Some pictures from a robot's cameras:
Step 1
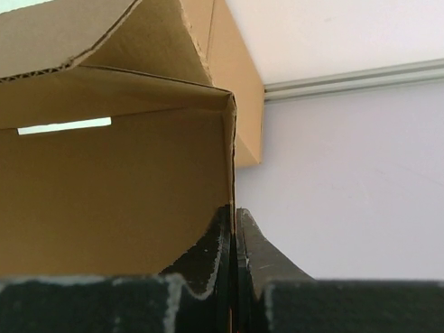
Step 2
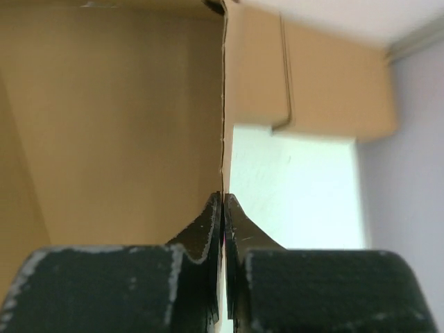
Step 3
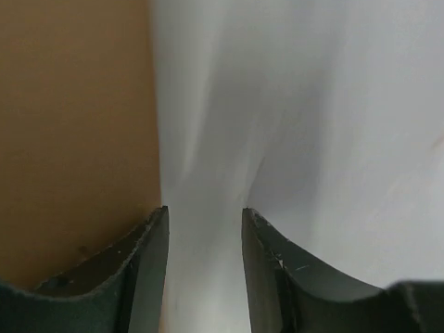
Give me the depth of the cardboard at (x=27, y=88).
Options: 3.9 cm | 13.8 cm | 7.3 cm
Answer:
13.8 cm
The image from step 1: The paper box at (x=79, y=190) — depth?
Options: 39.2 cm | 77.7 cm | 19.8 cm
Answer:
19.8 cm
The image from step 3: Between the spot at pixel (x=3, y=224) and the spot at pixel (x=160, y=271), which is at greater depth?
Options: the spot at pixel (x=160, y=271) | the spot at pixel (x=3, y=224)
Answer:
the spot at pixel (x=3, y=224)
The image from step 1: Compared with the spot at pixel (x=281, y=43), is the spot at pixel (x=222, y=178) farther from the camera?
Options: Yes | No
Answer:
No
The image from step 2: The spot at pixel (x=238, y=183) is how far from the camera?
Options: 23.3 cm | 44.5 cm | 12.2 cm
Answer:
44.5 cm
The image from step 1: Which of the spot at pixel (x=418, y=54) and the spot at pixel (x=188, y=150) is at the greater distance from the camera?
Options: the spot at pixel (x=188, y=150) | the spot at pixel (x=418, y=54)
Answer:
the spot at pixel (x=418, y=54)
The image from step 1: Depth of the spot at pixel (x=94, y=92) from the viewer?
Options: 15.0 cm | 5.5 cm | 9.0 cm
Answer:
15.0 cm
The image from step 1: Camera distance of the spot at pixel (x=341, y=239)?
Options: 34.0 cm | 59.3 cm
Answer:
59.3 cm
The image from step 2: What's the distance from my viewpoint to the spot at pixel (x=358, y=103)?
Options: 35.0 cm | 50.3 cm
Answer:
50.3 cm
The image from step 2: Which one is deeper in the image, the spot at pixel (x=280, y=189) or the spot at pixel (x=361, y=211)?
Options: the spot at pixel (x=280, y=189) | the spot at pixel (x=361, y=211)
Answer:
the spot at pixel (x=361, y=211)
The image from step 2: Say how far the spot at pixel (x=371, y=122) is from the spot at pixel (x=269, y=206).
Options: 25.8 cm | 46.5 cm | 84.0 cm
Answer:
25.8 cm
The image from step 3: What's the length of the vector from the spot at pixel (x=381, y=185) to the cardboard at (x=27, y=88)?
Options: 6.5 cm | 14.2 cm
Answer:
14.2 cm
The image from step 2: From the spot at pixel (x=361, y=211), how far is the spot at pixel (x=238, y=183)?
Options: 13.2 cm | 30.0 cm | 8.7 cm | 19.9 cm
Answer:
30.0 cm
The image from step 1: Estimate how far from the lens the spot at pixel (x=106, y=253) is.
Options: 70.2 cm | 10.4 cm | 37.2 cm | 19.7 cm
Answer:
19.7 cm
